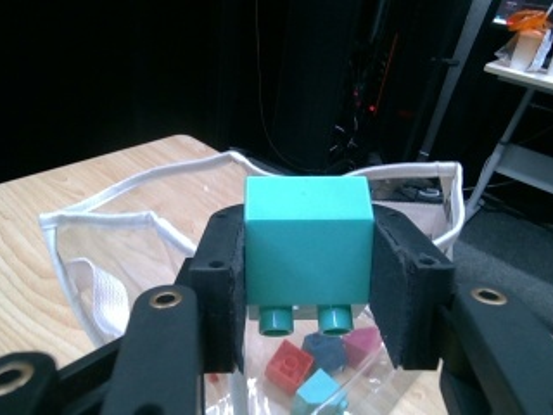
What's the depth of point column 75, row 279 in this frame?

About 10.4 in.

From where this photo was taken, how far away is point column 429, row 251?

About 3.0 in.

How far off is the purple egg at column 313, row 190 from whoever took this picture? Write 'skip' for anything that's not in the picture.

skip

Which object, point column 50, row 301 or the teal toy brick at column 306, row 239, has more distance to the camera? Write 'skip' for anything that's not in the picture.

Point column 50, row 301.

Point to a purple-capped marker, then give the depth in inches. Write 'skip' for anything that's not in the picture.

skip

